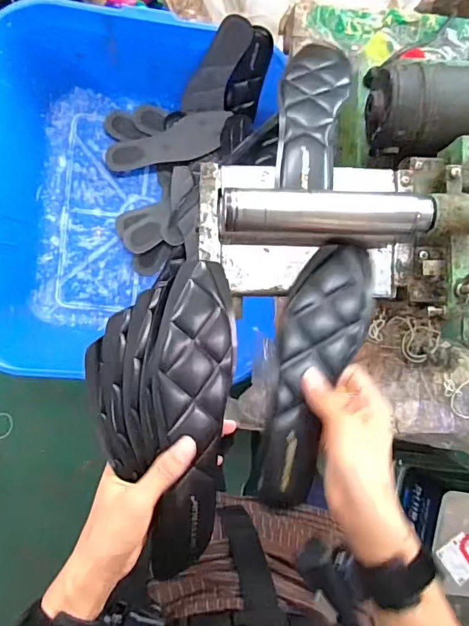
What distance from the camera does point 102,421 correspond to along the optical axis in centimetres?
33.5

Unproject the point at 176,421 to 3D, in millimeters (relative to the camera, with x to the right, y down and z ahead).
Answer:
(-44, 81, 348)

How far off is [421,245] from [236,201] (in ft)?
0.61

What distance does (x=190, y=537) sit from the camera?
1.214 ft

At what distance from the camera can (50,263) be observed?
88.3 centimetres

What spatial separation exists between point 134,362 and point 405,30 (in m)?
0.64

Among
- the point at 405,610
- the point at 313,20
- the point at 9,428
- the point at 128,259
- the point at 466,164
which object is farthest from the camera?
the point at 9,428

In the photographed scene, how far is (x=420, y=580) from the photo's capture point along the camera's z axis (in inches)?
12.98

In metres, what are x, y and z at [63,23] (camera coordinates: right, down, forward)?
(-0.282, -0.476, 0.764)

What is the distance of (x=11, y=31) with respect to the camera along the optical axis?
0.73 metres

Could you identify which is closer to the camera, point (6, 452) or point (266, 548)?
point (266, 548)

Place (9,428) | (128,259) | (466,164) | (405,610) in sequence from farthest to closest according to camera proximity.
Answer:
(9,428), (128,259), (466,164), (405,610)

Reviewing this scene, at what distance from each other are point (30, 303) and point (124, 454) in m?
0.60

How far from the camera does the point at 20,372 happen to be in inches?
30.30

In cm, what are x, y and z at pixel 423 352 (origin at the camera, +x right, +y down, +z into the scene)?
(26.5, 5.5, 65.0)

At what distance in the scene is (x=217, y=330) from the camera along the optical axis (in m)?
0.37

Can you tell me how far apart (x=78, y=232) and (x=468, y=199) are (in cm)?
70.7

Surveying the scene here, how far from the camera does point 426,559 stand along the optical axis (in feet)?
1.10

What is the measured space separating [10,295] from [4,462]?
0.72 meters

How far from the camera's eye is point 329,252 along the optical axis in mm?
429

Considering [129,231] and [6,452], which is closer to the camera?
[129,231]

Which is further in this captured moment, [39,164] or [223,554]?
[39,164]

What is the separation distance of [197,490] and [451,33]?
71.5cm
